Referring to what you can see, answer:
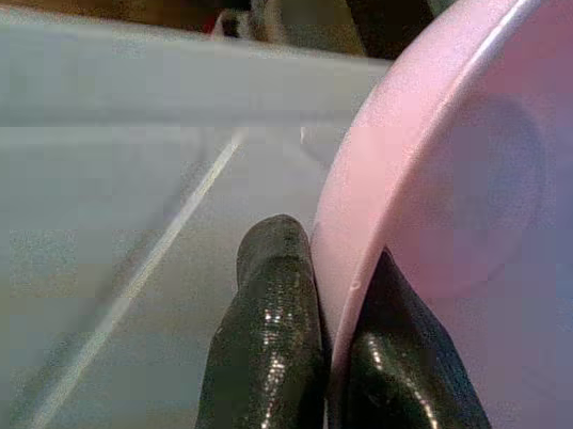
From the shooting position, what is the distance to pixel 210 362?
0.212 ft

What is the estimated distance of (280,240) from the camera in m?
0.087

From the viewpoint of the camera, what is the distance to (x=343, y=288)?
0.064 meters

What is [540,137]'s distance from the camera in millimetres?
130

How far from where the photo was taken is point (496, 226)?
0.141 metres

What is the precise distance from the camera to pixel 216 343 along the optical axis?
6.7 centimetres

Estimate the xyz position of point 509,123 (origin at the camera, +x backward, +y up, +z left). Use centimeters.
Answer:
(-12.4, 2.6, -6.4)

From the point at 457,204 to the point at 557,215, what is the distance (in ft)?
0.135

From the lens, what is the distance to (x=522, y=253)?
0.148m

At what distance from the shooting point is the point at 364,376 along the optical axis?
0.195ft

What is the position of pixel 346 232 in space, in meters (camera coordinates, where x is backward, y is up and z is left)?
(-0.067, -0.003, -0.009)

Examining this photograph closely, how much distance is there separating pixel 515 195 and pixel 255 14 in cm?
92.7

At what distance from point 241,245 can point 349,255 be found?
1.53 inches

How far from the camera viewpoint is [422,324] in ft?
0.200

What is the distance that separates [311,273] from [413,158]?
26 mm

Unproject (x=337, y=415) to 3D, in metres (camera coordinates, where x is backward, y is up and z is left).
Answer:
(-0.067, -0.031, -0.008)
